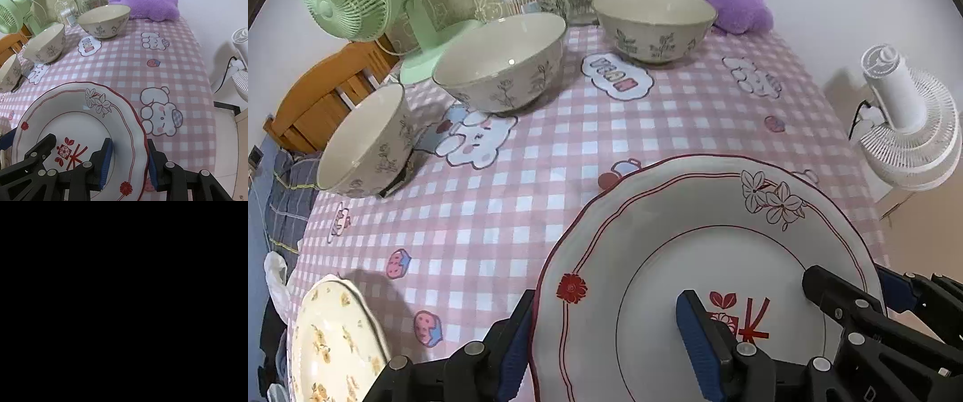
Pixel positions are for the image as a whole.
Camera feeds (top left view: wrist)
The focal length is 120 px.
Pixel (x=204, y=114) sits 15.7 cm from the camera.
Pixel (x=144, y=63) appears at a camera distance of 21.6 cm.
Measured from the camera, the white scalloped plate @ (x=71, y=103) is 14.3 cm away.
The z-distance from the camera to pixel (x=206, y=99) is 16.8 cm.
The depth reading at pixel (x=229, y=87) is 61.3 cm.
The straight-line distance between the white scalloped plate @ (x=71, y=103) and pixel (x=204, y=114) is 19.6 cm.
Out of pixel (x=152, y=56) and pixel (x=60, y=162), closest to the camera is pixel (x=60, y=162).
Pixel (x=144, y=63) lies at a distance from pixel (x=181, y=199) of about 21.3 cm.
